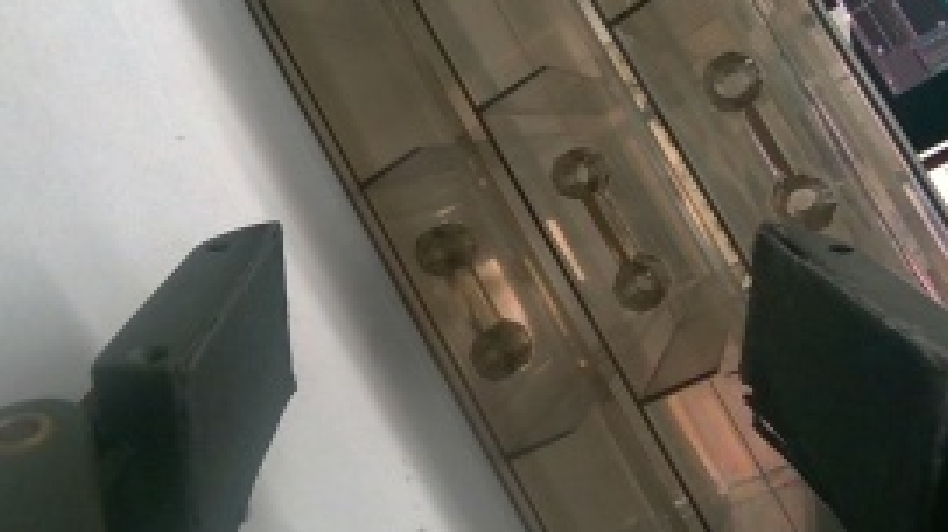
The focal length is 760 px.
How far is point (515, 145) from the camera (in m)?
0.16
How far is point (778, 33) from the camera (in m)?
0.14
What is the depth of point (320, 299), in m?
0.16
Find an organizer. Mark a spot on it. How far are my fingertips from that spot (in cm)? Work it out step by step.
Where the fingertips would meet: at (510, 277), depth ≈ 11.2 cm
Organizer: at (571, 78), depth ≈ 15.6 cm
Forward = object depth - fingertip depth = 15.6 - 11.2 = 4.4 cm
Right of the fingertips ≈ 1.6 cm
Down from the fingertips ≈ -3.8 cm
Straight-line distance = sqrt(forward^2 + right^2 + down^2) = sqrt(4.4^2 + 1.6^2 + (-3.8)^2) = 6.0 cm
